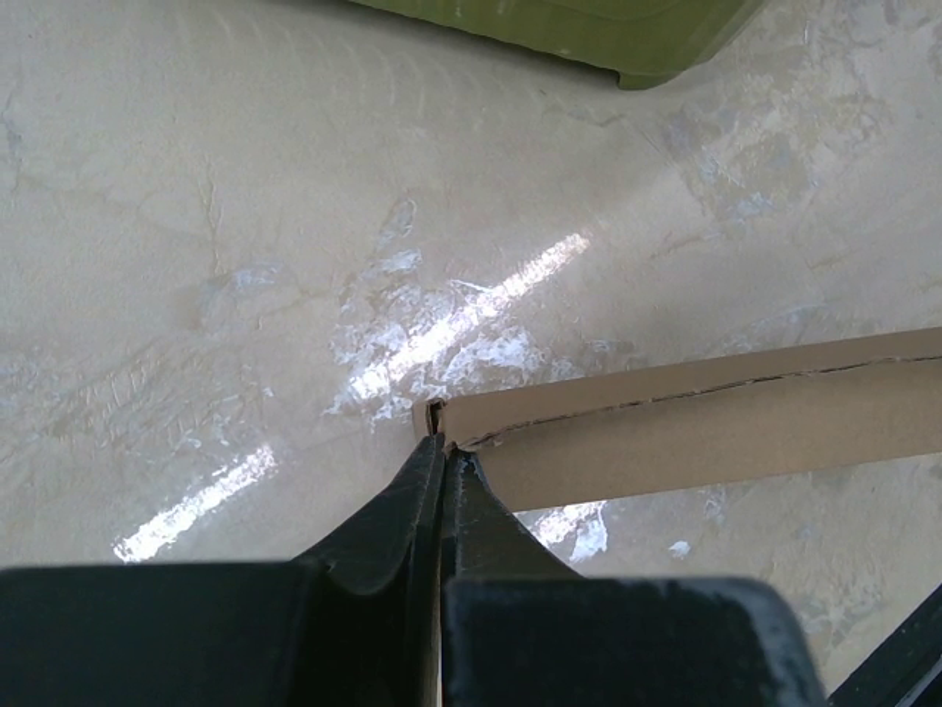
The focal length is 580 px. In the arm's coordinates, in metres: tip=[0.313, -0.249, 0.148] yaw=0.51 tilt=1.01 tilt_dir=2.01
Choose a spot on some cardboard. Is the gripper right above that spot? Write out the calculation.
Cardboard: pixel (839, 404)
Spot straight below the gripper: (430, 453)
Offset right in the picture ~ 0.111 m
Offset up in the picture ~ 0.012 m
Picture right, in the arm's axes = (cos(yaw), sin(yaw)) = (cos(0.51), sin(0.51)) = (0.873, 0.488)
Picture up, in the arm's axes = (-sin(yaw), cos(yaw)) = (-0.488, 0.873)
Move = offset right * picture right + offset up * picture up = 0.111 * (0.873, 0.488) + 0.012 * (-0.488, 0.873) = (0.091, 0.065) m
New position = tip + move = (0.313, -0.249) + (0.091, 0.065) = (0.404, -0.184) m
Distance to move = sqrt(0.091**2 + 0.065**2) = 0.112 m
Lined up (within 0.02 m)? 0.112 >= 0.02, so no
